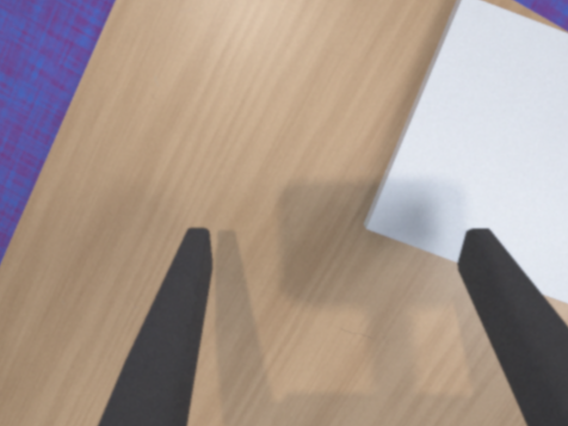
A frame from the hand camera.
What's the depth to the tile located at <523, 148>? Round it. about 0.16 m
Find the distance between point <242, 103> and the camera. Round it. about 0.16 m
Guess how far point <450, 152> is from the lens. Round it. about 0.16 m
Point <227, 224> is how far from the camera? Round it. about 0.17 m
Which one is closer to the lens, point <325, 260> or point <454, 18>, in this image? point <454, 18>
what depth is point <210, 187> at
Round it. about 0.17 m
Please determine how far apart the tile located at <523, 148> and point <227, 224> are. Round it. about 0.10 m
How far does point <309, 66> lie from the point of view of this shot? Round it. about 0.16 m
